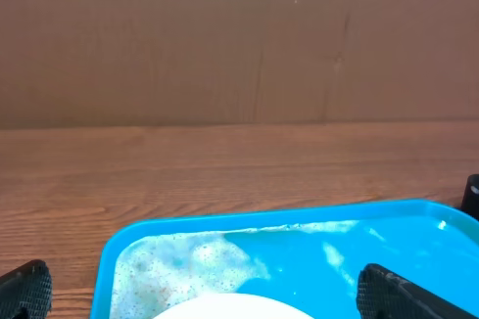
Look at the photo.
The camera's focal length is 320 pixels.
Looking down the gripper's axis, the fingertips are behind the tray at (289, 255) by 18.1 cm.
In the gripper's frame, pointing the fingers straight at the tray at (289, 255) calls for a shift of 8.5 cm to the right and 15.5 cm down.
